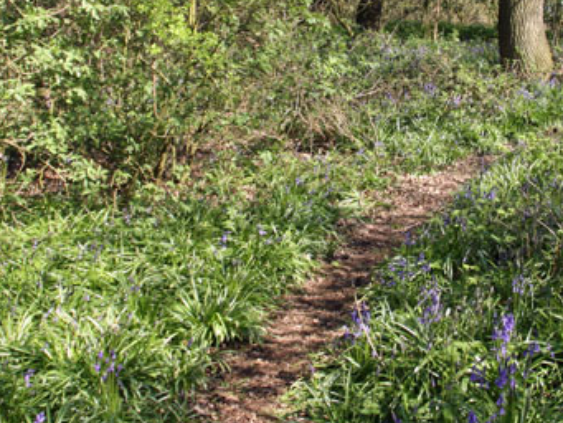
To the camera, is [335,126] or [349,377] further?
[335,126]

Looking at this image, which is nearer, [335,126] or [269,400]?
[269,400]

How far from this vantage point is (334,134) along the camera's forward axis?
809cm

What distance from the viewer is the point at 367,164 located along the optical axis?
7222 millimetres

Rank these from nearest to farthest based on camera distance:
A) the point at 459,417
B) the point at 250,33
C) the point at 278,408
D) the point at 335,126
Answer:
the point at 459,417 → the point at 278,408 → the point at 250,33 → the point at 335,126

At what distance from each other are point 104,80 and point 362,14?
8.12m

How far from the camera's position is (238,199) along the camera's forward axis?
6.03 m

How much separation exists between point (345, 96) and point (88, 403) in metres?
5.34

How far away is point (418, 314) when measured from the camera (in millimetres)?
4034

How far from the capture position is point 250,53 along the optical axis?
635 centimetres

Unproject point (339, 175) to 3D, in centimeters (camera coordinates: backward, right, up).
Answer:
(-690, 56, 35)

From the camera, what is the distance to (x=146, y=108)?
6.20m

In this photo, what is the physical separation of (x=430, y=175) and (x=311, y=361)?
11.5 ft

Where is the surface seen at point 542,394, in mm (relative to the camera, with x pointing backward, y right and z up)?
(-3270, 1169, -806)

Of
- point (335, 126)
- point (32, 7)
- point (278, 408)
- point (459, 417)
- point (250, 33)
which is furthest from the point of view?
point (335, 126)

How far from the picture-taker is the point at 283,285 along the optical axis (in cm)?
501

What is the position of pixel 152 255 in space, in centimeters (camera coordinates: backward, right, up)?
(-509, -87, -29)

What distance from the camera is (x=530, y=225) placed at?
4.60 m

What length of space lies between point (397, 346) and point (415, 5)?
35.6 ft

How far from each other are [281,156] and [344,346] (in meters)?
3.43

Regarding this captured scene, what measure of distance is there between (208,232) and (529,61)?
260 inches

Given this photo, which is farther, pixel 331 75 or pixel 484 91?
pixel 484 91

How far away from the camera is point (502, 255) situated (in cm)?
455
